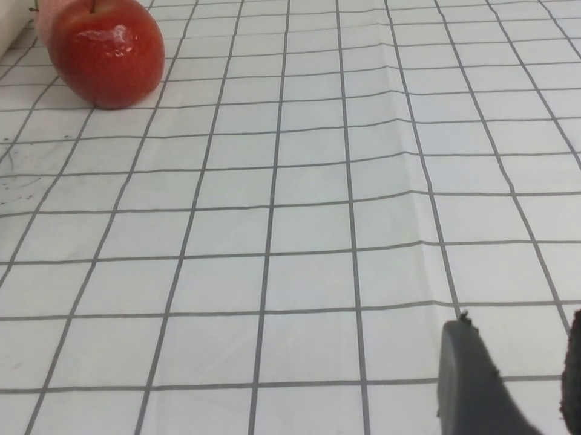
pixel column 340, row 193 → the gridded desk at column 331, row 180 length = 1.2 centimetres
nearer of the gridded desk at column 331, row 180 and pixel column 235, row 345 = pixel column 235, row 345
pixel column 457, row 23 / pixel column 421, row 156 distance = 18.0 centimetres
pixel column 448, row 365 distance from viewpoint = 9.4 centimetres
closer to camera (pixel column 512, row 368 vs pixel column 421, row 156) = pixel column 512, row 368
